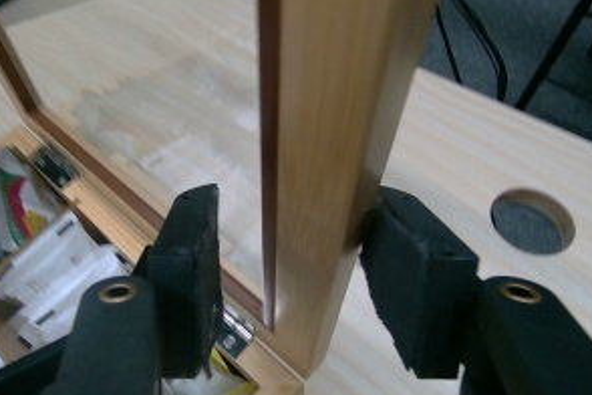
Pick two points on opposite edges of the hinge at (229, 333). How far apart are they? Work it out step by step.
Real size ≈ 1.6 cm
Edge pixels: (219, 345), (243, 318)
Size in pixels = √((243 - 219)² + (345 - 318)²) = 36 px
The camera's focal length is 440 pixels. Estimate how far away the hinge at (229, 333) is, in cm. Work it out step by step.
Distance = focal length × real size / size in pixels = 440 × 1.6 / 36 = 19.6 cm
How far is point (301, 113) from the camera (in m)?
0.069
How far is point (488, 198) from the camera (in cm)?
29.5
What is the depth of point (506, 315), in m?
0.061
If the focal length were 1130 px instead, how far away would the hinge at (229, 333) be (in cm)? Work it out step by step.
Distance = focal length × real size / size in pixels = 1130 × 1.6 / 36 = 50.2 cm
